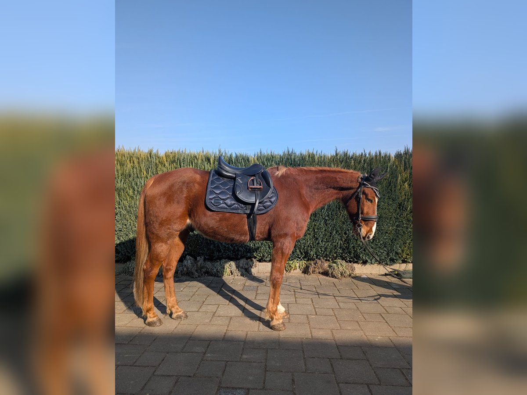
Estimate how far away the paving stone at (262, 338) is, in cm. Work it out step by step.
Edges: (246, 339), (279, 339)
Real size ~ 37.8 cm
Apparent size = 279 - 246 = 33 px
Focal length ~ 290 px
Distance from the camera = focal length * real size / apparent size = 290 * 37.8 / 33 = 332.2 cm
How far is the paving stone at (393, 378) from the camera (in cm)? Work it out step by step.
Edges: (377, 375), (411, 377)
Real size ~ 31.3 cm
Apparent size = sqrt((411 - 377)**2 + (377 - 375)**2) = 34 px
Distance from the camera = focal length * real size / apparent size = 290 * 31.3 / 34 = 267.0 cm
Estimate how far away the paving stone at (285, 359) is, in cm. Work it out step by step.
Edges: (266, 360), (303, 361)
Real size ~ 36.5 cm
Apparent size = sqrt((303 - 266)**2 + (361 - 360)**2) = 37 px
Distance from the camera = focal length * real size / apparent size = 290 * 36.5 / 37 = 286.1 cm
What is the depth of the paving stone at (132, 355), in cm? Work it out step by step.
Edges: (115, 350), (145, 350)
Real size ~ 30.5 cm
Apparent size = 145 - 115 = 30 px
Distance from the camera = focal length * real size / apparent size = 290 * 30.5 / 30 = 294.8 cm
